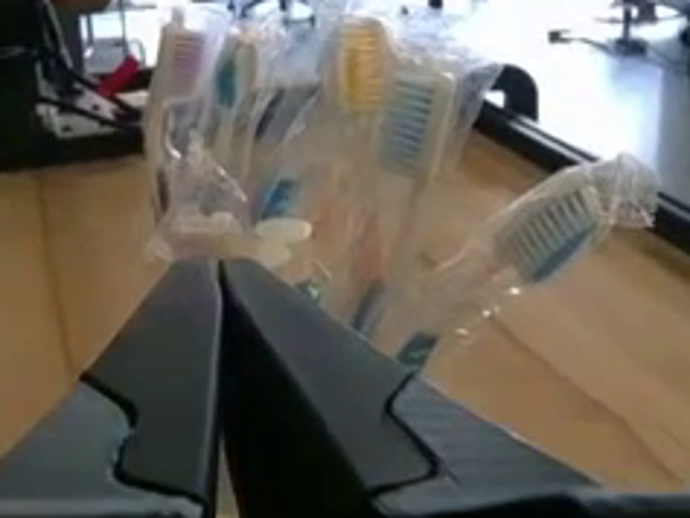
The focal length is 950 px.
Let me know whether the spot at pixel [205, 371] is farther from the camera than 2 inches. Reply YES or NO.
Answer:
YES
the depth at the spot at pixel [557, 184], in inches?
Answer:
9.7 inches
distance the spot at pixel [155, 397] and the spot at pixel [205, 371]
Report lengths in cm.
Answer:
0.6 centimeters
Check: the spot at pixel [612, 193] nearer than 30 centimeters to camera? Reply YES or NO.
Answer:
YES
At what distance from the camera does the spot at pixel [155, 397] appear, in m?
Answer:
0.071 meters
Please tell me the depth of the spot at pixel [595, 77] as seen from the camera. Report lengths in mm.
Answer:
3752 millimeters
